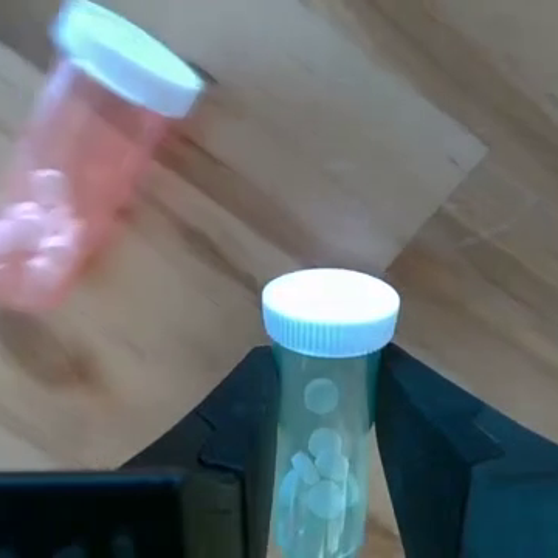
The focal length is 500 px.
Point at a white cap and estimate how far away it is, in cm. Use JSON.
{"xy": [327, 310], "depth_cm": 8.8}
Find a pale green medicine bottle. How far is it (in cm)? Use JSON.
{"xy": [320, 450], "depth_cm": 9.2}
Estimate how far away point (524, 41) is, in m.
0.094
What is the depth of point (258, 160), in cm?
11.0
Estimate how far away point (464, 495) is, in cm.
6.2
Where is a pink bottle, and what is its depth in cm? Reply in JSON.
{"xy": [68, 171], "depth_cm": 10.9}
